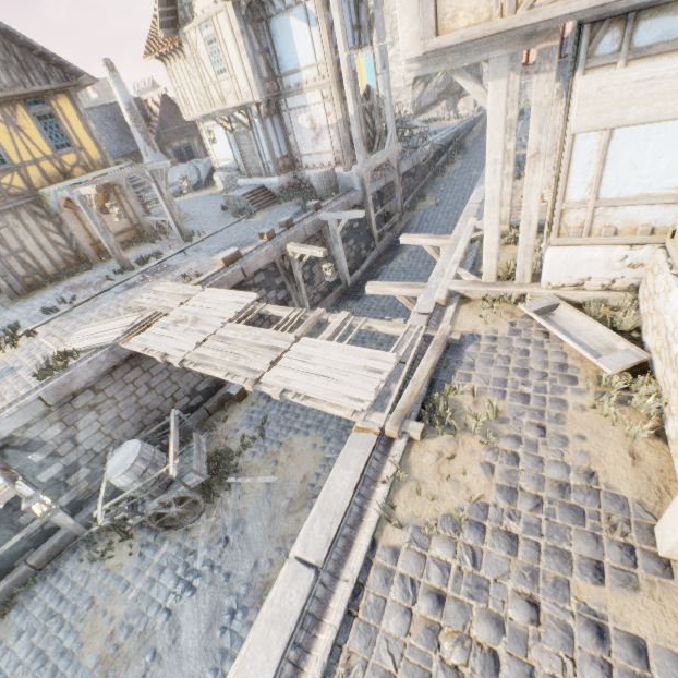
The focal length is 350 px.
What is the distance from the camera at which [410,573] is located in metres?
3.44

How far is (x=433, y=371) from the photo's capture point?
5.56 meters

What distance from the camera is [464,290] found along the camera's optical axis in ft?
22.6

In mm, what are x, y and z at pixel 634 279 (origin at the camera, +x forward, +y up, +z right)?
(5564, 948, 4741)

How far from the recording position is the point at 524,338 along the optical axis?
226 inches

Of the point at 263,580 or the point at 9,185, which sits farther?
the point at 9,185

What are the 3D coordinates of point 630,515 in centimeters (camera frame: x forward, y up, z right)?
(343, -175, 290)

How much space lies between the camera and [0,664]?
21.6 feet

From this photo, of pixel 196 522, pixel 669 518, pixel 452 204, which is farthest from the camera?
pixel 452 204

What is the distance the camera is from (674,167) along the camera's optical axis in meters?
4.74

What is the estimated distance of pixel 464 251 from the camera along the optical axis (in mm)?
8197

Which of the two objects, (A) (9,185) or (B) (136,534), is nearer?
(B) (136,534)

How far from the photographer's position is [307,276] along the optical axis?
13.5 m

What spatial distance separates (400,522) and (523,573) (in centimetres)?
120

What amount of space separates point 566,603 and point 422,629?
1.27 meters

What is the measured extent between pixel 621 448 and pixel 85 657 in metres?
9.41

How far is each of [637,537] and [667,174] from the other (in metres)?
4.75

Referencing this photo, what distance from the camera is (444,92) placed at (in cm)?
4077

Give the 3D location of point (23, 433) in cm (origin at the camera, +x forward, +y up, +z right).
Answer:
(763, -206, -687)

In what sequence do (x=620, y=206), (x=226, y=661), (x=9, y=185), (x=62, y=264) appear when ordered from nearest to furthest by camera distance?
(x=620, y=206)
(x=226, y=661)
(x=9, y=185)
(x=62, y=264)

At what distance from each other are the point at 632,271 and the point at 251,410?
9.47 metres

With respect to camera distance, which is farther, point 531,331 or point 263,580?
point 263,580

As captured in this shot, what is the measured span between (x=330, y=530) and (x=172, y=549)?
5784 millimetres
